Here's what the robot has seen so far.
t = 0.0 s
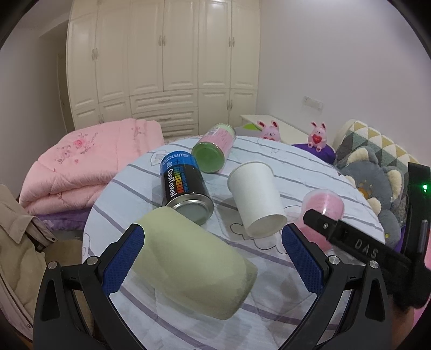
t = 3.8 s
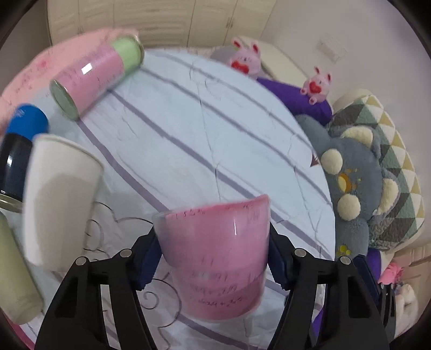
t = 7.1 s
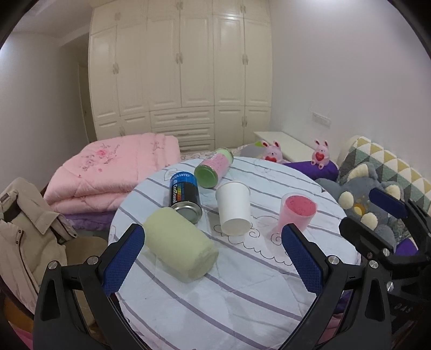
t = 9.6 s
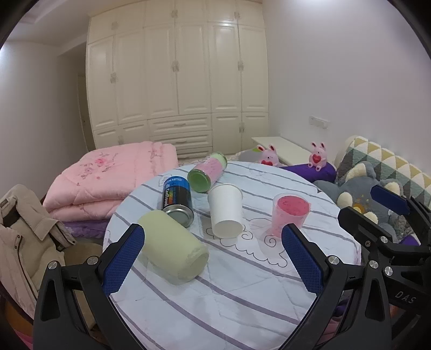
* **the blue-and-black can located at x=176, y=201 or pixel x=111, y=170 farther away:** pixel x=111, y=170
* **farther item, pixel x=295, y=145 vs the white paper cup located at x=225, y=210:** pixel x=295, y=145
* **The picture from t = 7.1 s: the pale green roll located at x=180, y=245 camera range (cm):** 19.9
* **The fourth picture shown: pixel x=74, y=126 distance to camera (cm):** 229.9
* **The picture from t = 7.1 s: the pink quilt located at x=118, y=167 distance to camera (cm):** 87.0
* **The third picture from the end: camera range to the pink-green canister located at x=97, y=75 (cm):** 13.1
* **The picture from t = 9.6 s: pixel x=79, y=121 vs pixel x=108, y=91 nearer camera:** pixel x=108, y=91
